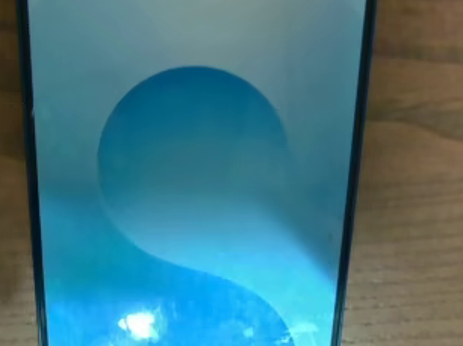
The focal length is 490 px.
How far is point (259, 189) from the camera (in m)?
0.113
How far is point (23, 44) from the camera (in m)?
0.103
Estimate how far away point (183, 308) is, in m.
0.119
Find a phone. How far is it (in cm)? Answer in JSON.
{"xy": [194, 59], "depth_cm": 10.5}
